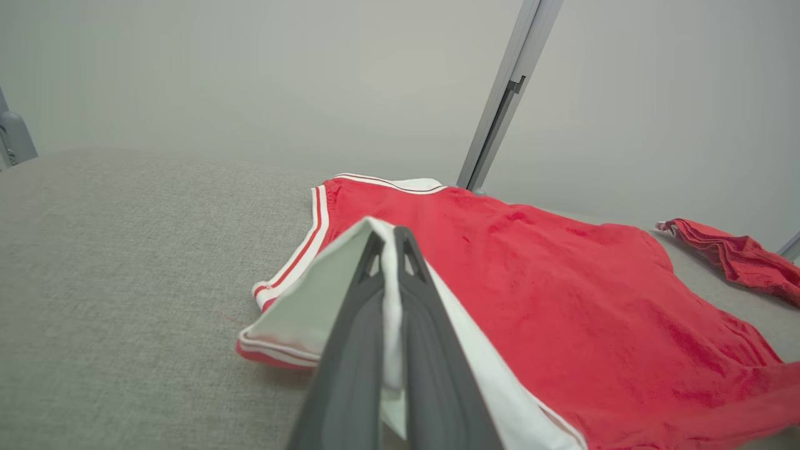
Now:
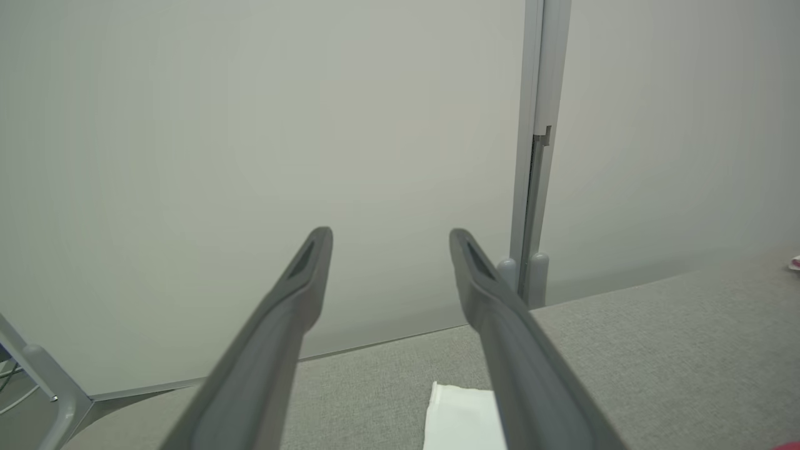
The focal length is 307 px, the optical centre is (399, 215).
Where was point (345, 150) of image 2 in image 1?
[350, 30]
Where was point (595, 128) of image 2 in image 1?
[559, 95]
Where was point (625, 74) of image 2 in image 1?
[597, 56]
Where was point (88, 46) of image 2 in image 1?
out of view
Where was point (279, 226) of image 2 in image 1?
[270, 80]
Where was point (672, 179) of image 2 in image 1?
[605, 166]
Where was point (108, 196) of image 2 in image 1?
out of view
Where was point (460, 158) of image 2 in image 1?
[443, 77]
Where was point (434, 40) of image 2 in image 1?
out of view
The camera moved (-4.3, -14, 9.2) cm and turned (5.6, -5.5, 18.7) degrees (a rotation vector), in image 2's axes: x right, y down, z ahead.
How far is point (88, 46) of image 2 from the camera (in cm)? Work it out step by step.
In image 1: out of view, so can't triangulate
Estimated depth ≈ 40.5 cm
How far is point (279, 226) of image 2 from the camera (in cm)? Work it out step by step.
In image 1: (270, 80)
Lens distortion: small
Corrected for the turn = (270, 80) rotated by (-5.6, 5.5, -18.7) degrees = (277, 158)
Disparity in y = 158 − 226 = -68 px
Pixels from centre = 158 − 215 = -57 px
Depth = (focal length × move down − pixels from centre × move ahead) ÷ disparity = (307 × (-14) − (-57) × 9.2) ÷ (-68) = (-4298 − (-524.4)) ÷ (-68) = -3773.6 ÷ (-68) = 55.5 cm
